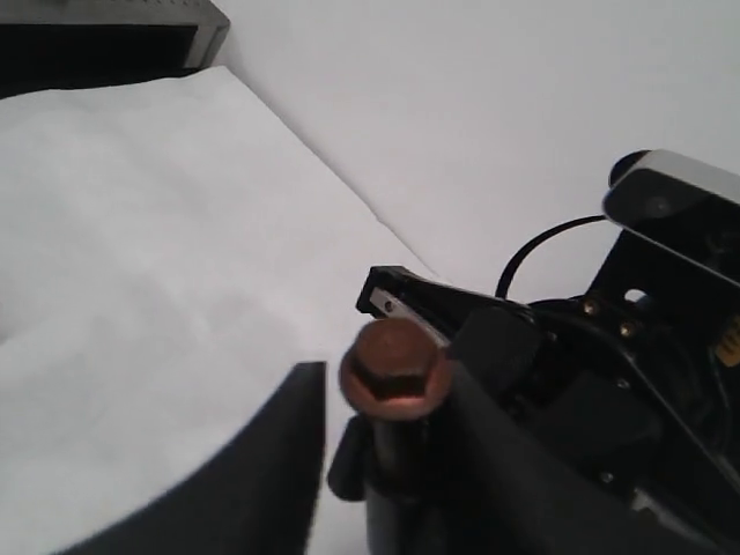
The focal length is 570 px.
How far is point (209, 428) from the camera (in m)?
0.450
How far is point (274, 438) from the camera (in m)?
0.085
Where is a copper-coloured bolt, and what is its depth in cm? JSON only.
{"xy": [394, 372], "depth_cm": 9.3}
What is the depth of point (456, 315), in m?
0.216
